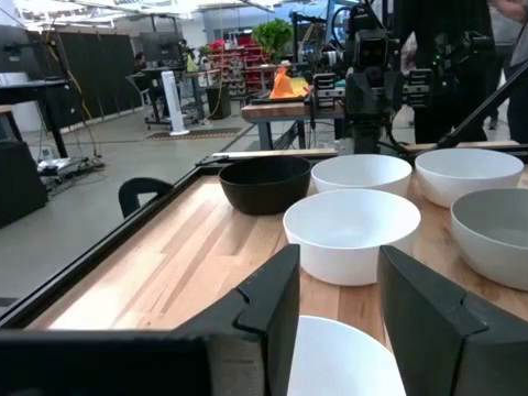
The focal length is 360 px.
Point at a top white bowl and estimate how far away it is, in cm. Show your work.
Location: (465, 164)
Edges: (421, 184), (519, 159)
Span in pixels = sqrt((519 - 421)^2 + (184 - 159)^2) = 101 px
Actual span ≈ 15.8 cm
Distance = focal length * actual span / span in pixels = 360 * 15.8 / 101 = 56.3 cm
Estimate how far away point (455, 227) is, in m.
0.39
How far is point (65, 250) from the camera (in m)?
2.41
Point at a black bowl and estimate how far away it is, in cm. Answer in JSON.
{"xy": [262, 191], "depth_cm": 56.0}
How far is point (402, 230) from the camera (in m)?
0.44
